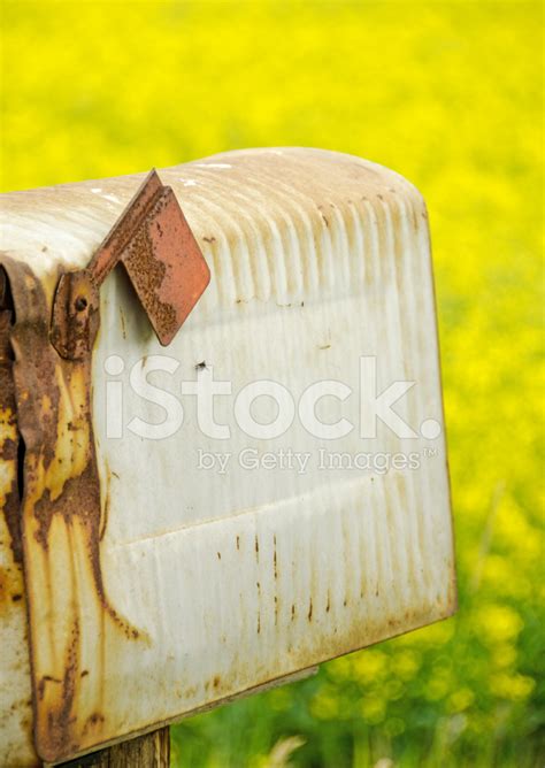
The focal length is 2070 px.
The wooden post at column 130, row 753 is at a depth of 43 inches.
